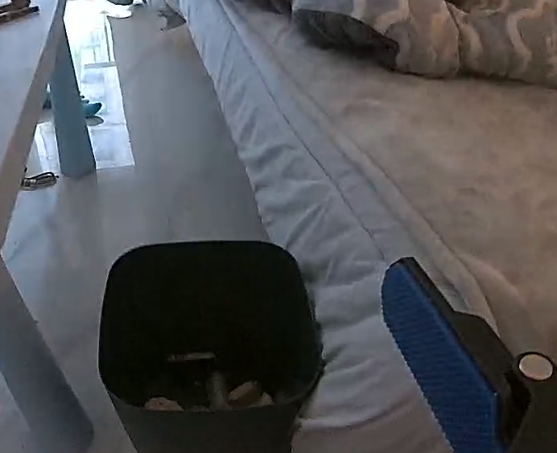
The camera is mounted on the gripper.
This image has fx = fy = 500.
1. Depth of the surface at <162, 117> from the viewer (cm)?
129.1 cm
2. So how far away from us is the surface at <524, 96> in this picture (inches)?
24.1 in
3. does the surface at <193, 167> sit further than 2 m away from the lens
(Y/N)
N
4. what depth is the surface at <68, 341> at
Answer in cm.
76.8 cm
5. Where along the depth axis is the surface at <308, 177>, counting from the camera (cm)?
57.0 cm
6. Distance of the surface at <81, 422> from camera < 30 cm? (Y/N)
N
